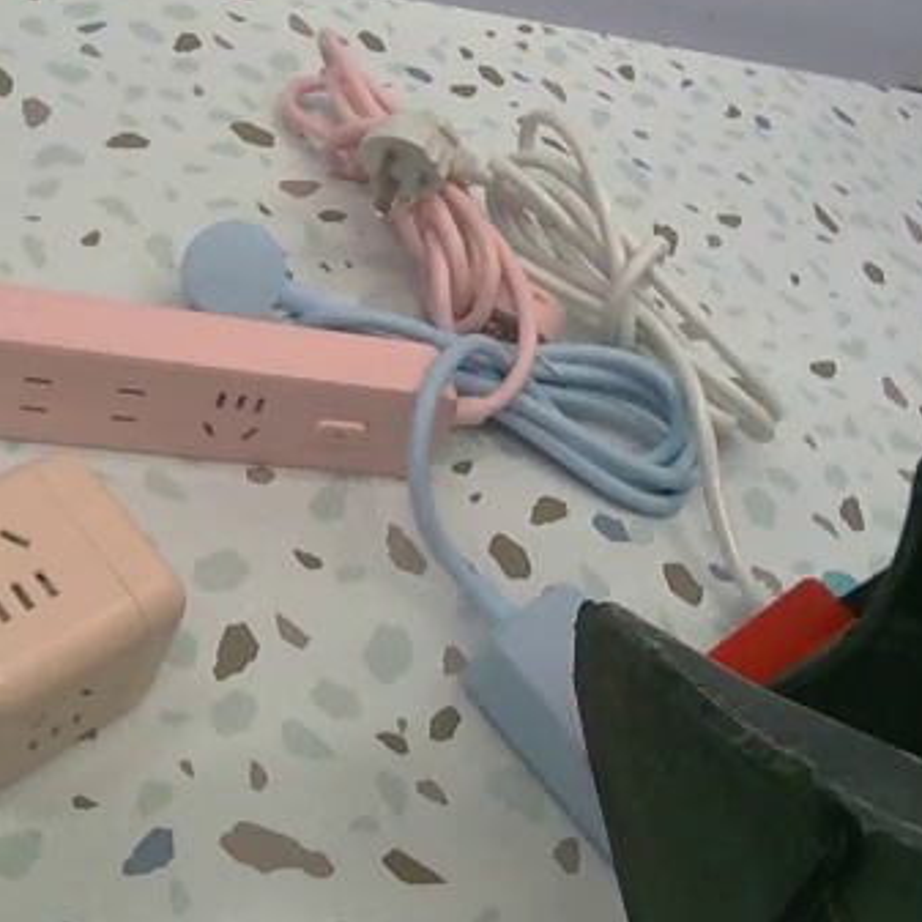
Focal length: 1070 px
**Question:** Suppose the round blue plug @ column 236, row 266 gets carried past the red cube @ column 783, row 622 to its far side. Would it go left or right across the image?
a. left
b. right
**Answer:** b

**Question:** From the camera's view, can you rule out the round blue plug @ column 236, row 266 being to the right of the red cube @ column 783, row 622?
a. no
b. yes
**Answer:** b

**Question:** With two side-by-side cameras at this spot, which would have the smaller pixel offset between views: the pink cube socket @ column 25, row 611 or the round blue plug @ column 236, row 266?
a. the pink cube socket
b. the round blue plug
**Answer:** b

